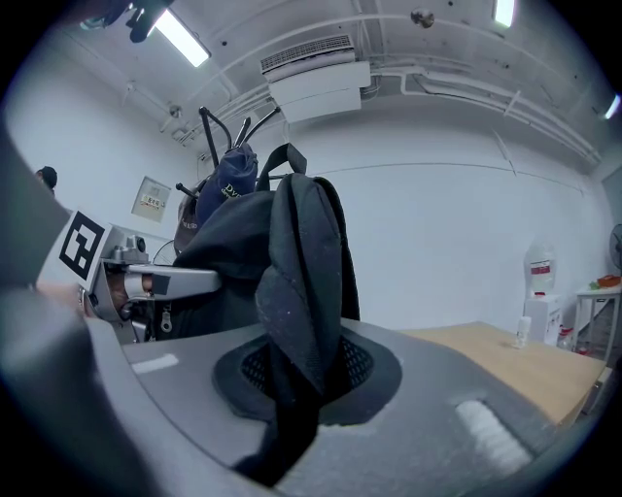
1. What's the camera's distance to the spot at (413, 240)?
It's 97.9 cm away.
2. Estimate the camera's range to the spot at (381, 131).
About 121.7 cm from the camera.
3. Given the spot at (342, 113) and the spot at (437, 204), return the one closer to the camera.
The spot at (437, 204) is closest.
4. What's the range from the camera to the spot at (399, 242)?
The spot at (399, 242) sits about 101.2 cm away.
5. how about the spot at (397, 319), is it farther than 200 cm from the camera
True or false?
false
